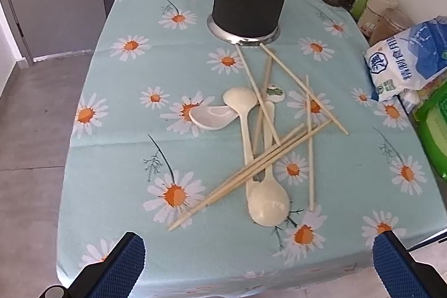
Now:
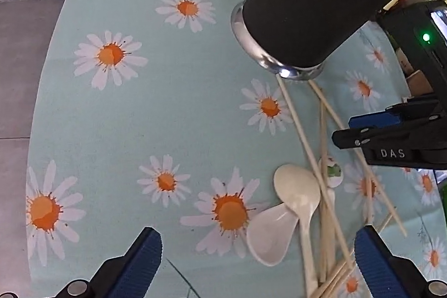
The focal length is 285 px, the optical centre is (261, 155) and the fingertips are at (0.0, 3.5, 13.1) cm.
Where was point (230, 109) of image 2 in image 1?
[200, 63]
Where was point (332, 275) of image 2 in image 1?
[266, 152]
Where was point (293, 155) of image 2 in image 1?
[241, 83]
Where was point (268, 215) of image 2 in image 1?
[213, 110]
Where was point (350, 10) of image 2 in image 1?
out of view
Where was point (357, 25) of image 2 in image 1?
[280, 4]
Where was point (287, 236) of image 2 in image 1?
[227, 121]
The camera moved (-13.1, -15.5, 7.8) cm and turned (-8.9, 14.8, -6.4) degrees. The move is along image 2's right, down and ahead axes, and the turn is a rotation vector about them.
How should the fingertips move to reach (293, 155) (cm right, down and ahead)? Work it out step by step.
Same point in image 1: (241, 83)
Lens distortion: small
With the camera's turn undone = (241, 83) rotated by (8.9, -14.8, 6.4) degrees = (173, 22)
Shift in y = 22 - 155 = -133 px
Pixels from centre = 22 - 155 = -133 px
Depth = (focal length * move down - pixels from centre * move ahead) / shift = (285 * (-15.5) - (-133) * 7.8) / (-133) = (-4417.5 - (-1037.4)) / (-133) = -3380.1 / (-133) = 25.4 cm
Right of the camera = (x - centre x) * depth / focal length = (293 - 261) * 25.4 / 285 = 2.9 cm
Down from the camera = (y - centre y) * depth / focal length = (155 - 155) * 25.4 / 285 = 0.0 cm
Offset = (right, down, depth) - fingertips = (2.9, 0.0, 25.4) - (0.0, 3.5, 13.1) = (2.9, -3.5, 12.3) cm
If I closed now, would that point be between the fingertips? no
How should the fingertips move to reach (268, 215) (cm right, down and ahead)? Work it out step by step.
Same point in image 1: (213, 110)
Lens distortion: small
With the camera's turn undone = (213, 110) rotated by (8.9, -14.8, 6.4) degrees = (137, 47)
Shift in y = 47 - 215 = -168 px
Pixels from centre = 47 - 155 = -108 px
Depth = (focal length * move down - pixels from centre * move ahead) / shift = (285 * (-15.5) - (-108) * 7.8) / (-168) = (-4417.5 - (-842.4)) / (-168) = -3575.1 / (-168) = 21.3 cm
Right of the camera = (x - centre x) * depth / focal length = (268 - 261) * 21.3 / 285 = 0.5 cm
Down from the camera = (y - centre y) * depth / focal length = (215 - 155) * 21.3 / 285 = 4.5 cm
Offset = (right, down, depth) - fingertips = (0.5, 4.5, 21.3) - (0.0, 3.5, 13.1) = (0.5, 1.0, 8.2) cm
If I closed now, would that point be between the fingertips? no
